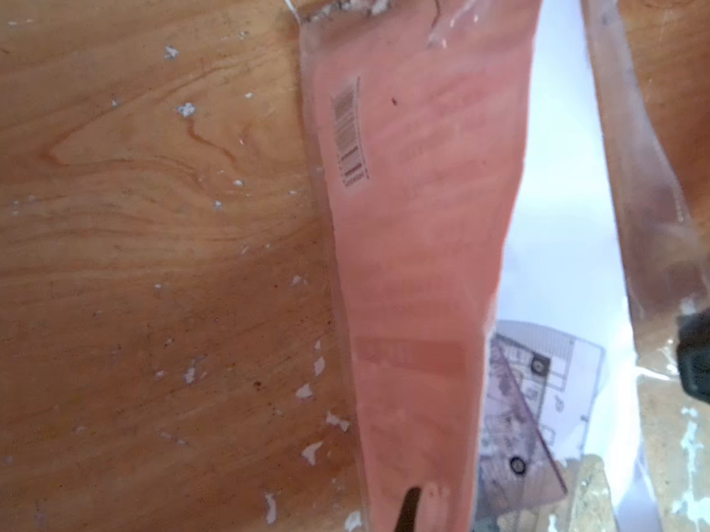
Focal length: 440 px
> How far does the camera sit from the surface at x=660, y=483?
13.2 cm.
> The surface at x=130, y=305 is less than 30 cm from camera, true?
Yes.
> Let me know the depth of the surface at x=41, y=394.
14.1 cm.
